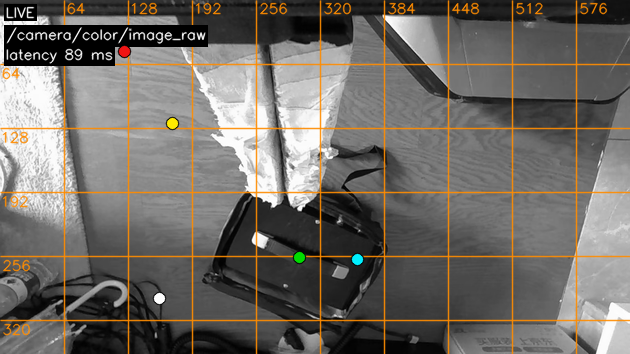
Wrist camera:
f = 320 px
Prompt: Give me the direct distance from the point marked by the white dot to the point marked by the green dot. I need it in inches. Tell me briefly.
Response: About 16.9 in apart.

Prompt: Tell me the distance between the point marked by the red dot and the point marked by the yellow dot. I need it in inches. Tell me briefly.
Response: Around 6.6 in, point to point.

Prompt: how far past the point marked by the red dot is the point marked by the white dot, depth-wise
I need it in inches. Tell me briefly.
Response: Around 5.4 in, I think.

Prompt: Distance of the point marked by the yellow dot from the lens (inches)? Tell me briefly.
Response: Around 26.8 in.

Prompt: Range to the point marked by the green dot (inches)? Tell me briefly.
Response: 23.5 in.

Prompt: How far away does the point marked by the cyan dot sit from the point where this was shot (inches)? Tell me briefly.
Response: The camera is 24.1 in from the point marked by the cyan dot.

